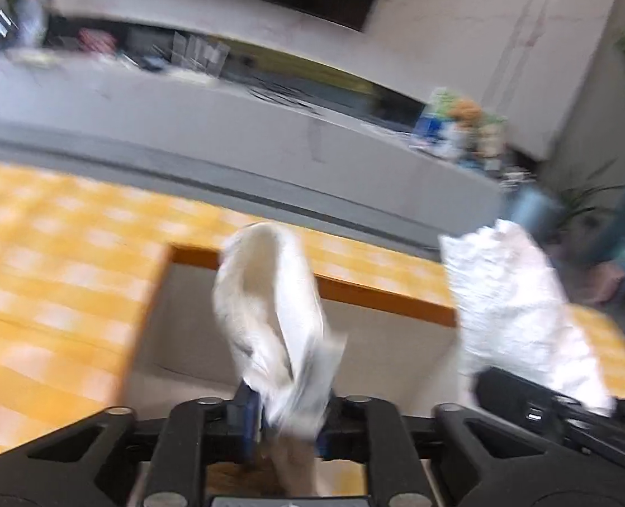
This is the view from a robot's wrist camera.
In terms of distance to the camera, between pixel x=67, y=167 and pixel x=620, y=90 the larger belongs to pixel x=620, y=90.
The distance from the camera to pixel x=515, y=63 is 1.6 m.
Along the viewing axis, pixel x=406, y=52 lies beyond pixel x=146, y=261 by 1.3 m.
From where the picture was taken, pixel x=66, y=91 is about 1.3 m away.
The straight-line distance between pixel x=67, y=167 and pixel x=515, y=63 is 1.9 m.
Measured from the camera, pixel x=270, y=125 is 1.5 m away.
